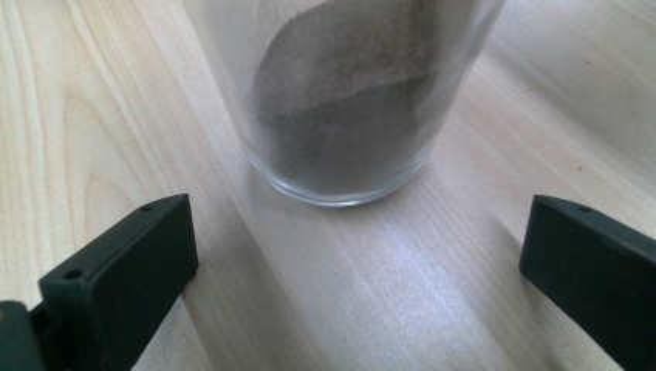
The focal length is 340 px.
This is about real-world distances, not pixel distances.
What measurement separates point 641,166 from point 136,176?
0.673 ft

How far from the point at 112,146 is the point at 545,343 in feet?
0.599

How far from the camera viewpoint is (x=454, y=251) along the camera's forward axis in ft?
0.405

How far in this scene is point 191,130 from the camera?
5.87 inches

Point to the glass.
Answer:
(344, 93)

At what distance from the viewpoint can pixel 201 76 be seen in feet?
0.537

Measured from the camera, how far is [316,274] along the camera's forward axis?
121mm

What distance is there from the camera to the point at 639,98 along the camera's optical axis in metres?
0.150

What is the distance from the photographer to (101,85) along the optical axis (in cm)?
16.1

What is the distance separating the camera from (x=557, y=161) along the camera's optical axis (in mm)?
136

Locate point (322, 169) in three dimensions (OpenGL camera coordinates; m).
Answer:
(-0.002, 0.005, -0.106)

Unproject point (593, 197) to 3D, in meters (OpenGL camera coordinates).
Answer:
(0.103, -0.005, -0.129)

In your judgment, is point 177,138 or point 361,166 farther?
point 177,138

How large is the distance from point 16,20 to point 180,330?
0.195 metres

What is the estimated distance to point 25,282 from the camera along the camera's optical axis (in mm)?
119

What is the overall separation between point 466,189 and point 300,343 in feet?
0.278

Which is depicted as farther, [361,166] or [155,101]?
[155,101]
